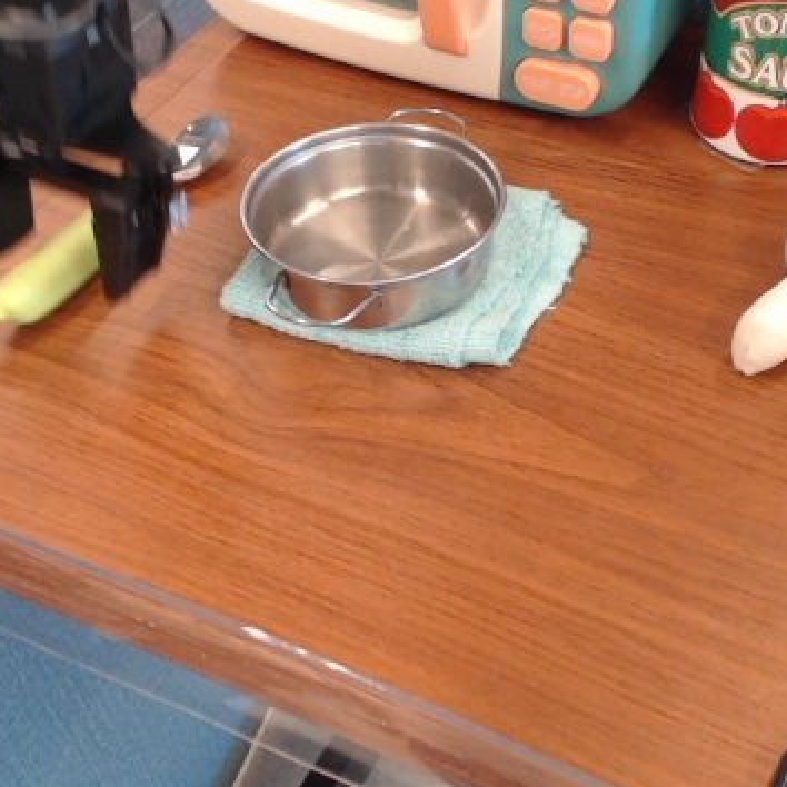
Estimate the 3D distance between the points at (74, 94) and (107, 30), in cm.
2.6
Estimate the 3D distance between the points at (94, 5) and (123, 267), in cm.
9.1
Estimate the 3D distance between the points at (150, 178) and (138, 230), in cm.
1.9
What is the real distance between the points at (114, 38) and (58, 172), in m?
0.051
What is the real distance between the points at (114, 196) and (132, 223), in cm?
1.1
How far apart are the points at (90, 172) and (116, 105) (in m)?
0.025
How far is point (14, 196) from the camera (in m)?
0.515
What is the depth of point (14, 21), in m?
0.428
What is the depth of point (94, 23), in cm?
45.4
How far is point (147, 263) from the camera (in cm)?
51.1
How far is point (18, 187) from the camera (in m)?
0.516
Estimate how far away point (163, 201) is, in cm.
47.2
